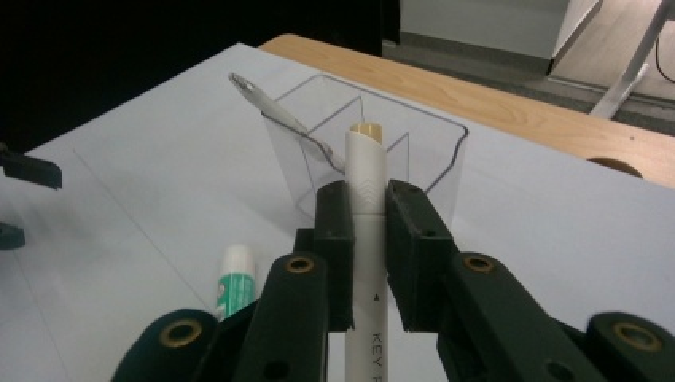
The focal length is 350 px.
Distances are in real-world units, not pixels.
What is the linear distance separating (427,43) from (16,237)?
1.84 m

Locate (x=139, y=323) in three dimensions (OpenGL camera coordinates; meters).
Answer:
(-0.146, -0.099, -0.253)

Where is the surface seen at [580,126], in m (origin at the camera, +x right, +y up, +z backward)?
(0.255, 0.067, -0.360)

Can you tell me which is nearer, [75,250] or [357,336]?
[357,336]

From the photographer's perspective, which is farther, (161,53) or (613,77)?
(613,77)

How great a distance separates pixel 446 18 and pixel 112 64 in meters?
1.42

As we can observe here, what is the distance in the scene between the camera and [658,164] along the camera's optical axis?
0.31 meters

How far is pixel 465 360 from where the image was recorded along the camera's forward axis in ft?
0.22

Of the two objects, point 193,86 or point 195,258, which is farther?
point 193,86

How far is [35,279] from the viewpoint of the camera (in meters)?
0.29

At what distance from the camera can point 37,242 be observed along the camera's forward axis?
325 mm

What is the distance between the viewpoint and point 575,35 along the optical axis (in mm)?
1601

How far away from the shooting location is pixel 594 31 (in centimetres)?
168.2

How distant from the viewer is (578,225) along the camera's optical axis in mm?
258

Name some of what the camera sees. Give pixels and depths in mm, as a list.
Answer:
- thin metal utensil [274,112]: 235 mm
- organizer [433,156]: 232 mm
- white pen [366,183]: 94 mm

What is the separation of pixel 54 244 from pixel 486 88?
0.49m

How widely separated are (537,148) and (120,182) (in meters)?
0.42

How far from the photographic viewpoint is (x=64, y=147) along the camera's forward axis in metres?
0.43
